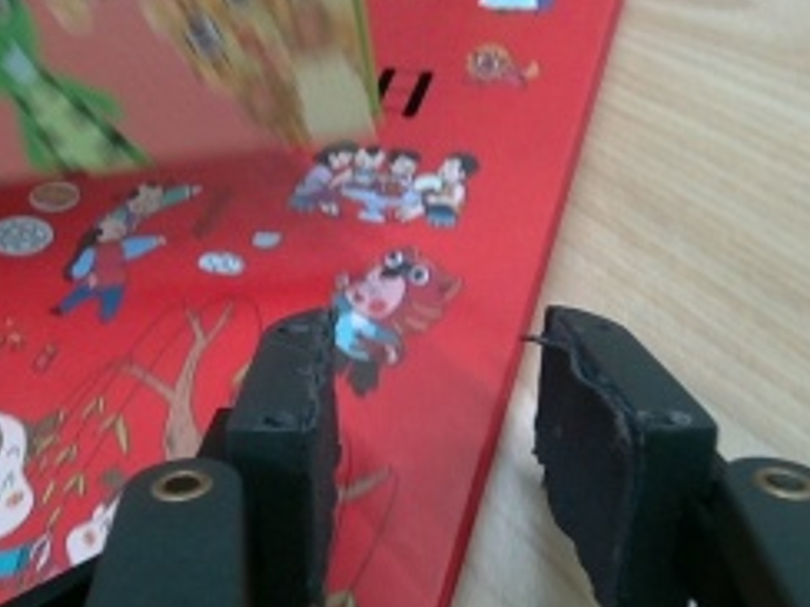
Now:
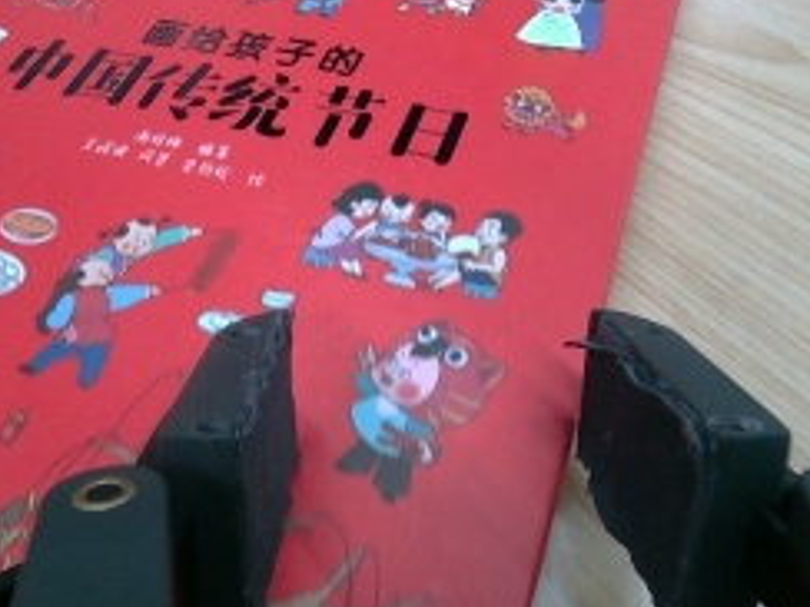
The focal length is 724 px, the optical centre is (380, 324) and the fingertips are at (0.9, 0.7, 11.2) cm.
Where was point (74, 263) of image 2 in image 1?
[93, 223]
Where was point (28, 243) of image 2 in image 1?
[54, 210]
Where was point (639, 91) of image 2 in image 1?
[588, 41]
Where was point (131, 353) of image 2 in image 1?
[142, 292]
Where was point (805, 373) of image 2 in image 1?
[737, 279]
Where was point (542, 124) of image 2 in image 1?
[499, 76]
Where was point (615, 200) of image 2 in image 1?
[564, 138]
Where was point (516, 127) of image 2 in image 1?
[475, 81]
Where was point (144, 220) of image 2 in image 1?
[152, 183]
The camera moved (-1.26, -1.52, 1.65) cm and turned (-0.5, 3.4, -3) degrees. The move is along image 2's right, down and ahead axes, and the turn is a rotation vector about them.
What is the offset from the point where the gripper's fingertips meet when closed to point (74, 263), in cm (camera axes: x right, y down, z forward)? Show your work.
Same point in image 1: (93, 223)
Lens distortion: small
Corrected for the turn = (93, 223) rotated by (0.5, -3.4, 3) degrees = (48, 197)
Parallax in y = 197 - 263 = -66 px
Pixels from centre = 197 - 324 = -127 px
Depth = (focal length × move down - pixels from centre × move ahead) / parallax = (724 × (-1.52) - (-127) × 1.65) / (-66) = (-1100.48 - (-209.55)) / (-66) = -890.93 / (-66) = 13.5 cm
Right of the camera = (x - centre x) × depth / focal length = (74 - 380) × 13.5 / 724 = -5.7 cm
Down from the camera = (y - centre y) × depth / focal length = (263 - 324) × 13.5 / 724 = -1.1 cm
Offset = (right, down, depth) - fingertips = (-5.7, -1.1, 13.5) - (0.9, 0.7, 11.2) = (-6.6, -1.8, 2.3) cm
Between the fingers? no
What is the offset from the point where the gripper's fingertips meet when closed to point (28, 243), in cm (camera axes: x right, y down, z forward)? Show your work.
Same point in image 1: (54, 210)
Lens distortion: small
Corrected for the turn = (54, 210) rotated by (0.5, -3.4, 3) degrees = (7, 182)
Parallax in y = 182 - 243 = -61 px
Pixels from centre = 182 - 324 = -142 px
Depth = (focal length × move down - pixels from centre × move ahead) / parallax = (724 × (-1.52) - (-142) × 1.65) / (-61) = (-1100.48 - (-234.3)) / (-61) = -866.18 / (-61) = 14.2 cm
Right of the camera = (x - centre x) × depth / focal length = (28 - 380) × 14.2 / 724 = -6.9 cm
Down from the camera = (y - centre y) × depth / focal length = (243 - 324) × 14.2 / 724 = -1.6 cm
Offset = (right, down, depth) - fingertips = (-6.9, -1.6, 14.2) - (0.9, 0.7, 11.2) = (-7.8, -2.3, 3.0) cm
Between the fingers? no
